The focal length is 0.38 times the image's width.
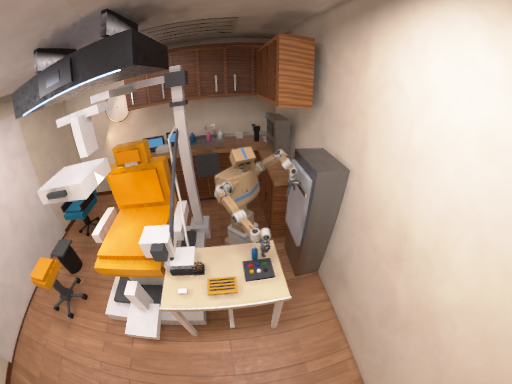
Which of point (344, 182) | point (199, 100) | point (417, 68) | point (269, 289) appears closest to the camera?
point (417, 68)

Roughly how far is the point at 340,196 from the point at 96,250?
3.65m

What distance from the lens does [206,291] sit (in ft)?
4.18

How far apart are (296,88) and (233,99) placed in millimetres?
1971

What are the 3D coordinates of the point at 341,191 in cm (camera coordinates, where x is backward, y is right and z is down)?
(-162.2, 76.0, -0.4)

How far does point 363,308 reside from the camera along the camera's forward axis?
1310 millimetres

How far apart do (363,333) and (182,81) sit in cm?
298.6

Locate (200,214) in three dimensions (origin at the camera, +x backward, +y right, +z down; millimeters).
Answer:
(-2662, -782, 317)

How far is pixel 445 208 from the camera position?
2.103 feet

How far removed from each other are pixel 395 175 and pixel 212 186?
116.60 inches

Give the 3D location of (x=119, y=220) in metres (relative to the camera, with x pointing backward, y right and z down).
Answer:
(-1.835, -1.558, 0.325)

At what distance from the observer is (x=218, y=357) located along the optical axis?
4.612ft

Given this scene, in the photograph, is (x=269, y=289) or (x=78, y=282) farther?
(x=78, y=282)

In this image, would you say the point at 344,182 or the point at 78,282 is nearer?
the point at 344,182

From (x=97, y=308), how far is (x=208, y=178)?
2.76m

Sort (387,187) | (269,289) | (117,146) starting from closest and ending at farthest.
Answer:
(387,187)
(269,289)
(117,146)

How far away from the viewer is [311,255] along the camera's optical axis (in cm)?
206.3

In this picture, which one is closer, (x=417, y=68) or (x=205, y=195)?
(x=417, y=68)

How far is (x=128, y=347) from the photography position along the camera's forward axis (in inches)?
51.63

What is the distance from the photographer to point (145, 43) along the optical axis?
1051mm

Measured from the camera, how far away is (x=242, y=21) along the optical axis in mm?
1794

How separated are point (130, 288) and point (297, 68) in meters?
2.60

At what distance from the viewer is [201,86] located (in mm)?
2719
